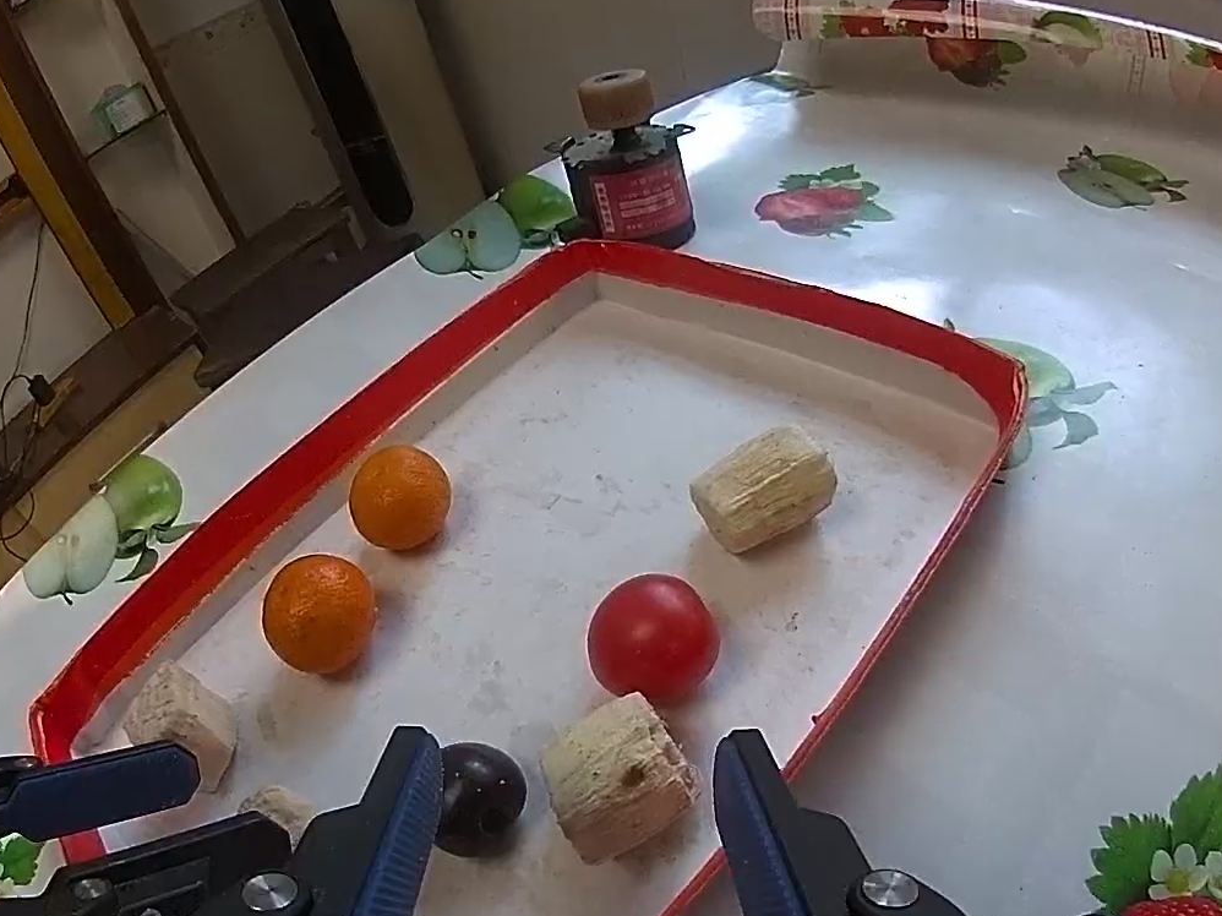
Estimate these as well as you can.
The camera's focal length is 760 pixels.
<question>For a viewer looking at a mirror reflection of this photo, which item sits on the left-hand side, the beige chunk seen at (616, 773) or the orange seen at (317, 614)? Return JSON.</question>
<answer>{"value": "the beige chunk"}</answer>
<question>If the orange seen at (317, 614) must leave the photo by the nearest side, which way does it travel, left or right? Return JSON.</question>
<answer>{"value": "left"}</answer>
